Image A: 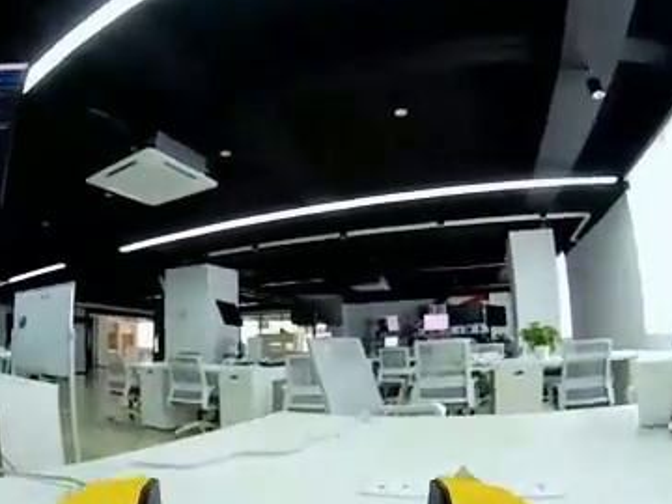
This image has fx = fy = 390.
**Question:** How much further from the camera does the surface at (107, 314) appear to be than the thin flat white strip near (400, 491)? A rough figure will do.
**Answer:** 4.0 meters.

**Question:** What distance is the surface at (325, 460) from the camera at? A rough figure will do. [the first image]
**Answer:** 0.6 meters.

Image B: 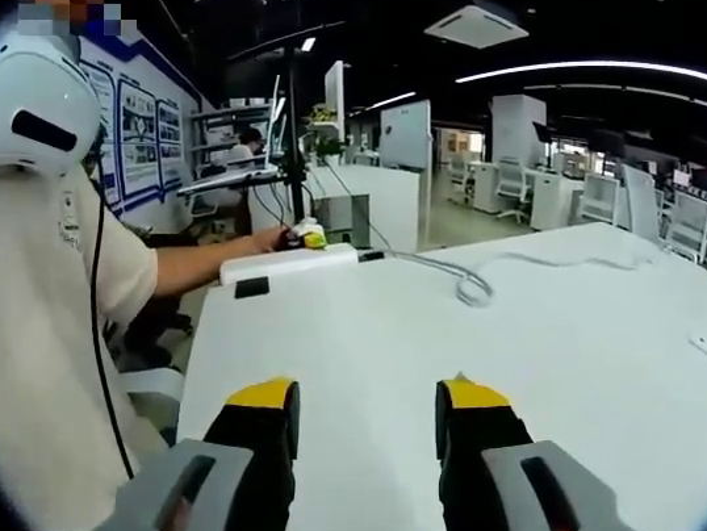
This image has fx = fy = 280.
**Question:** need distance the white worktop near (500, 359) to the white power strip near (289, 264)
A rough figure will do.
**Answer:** 0.3 meters.

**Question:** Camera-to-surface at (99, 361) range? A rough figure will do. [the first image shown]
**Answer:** 4.2 meters.

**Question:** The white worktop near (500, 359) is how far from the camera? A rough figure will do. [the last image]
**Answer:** 0.2 meters.

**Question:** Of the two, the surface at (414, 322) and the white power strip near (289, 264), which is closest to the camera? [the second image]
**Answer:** The surface at (414, 322).

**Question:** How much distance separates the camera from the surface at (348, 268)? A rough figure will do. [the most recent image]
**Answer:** 0.4 meters.

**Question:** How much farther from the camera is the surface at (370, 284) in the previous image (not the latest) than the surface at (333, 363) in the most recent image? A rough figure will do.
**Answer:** 5.2 meters.

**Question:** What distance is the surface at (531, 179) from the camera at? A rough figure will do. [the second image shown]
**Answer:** 3.1 meters.

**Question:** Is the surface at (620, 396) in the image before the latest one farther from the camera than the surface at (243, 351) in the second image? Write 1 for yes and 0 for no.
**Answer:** 1

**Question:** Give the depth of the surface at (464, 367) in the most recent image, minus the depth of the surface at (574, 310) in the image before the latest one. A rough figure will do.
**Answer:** -5.0 meters.

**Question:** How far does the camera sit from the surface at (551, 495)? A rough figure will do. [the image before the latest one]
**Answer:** 0.4 meters.

